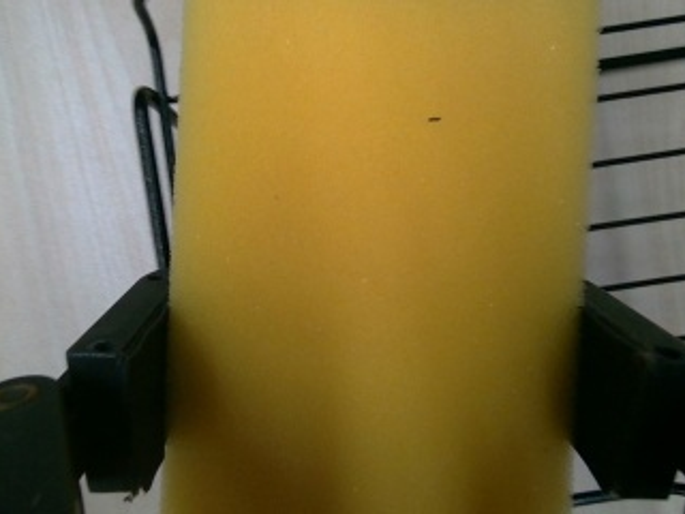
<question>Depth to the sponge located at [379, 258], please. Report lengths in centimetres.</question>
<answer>6.4 cm.</answer>
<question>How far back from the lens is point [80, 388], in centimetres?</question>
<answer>6.0 cm.</answer>
